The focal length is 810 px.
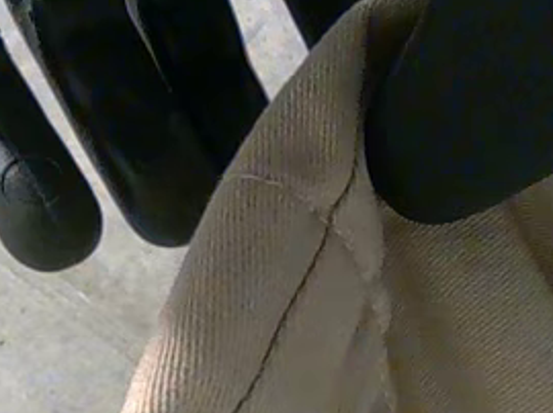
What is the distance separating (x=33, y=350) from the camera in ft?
2.245

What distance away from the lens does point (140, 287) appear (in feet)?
2.362

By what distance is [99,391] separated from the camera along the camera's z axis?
679 millimetres

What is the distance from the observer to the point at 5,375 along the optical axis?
67.3 cm
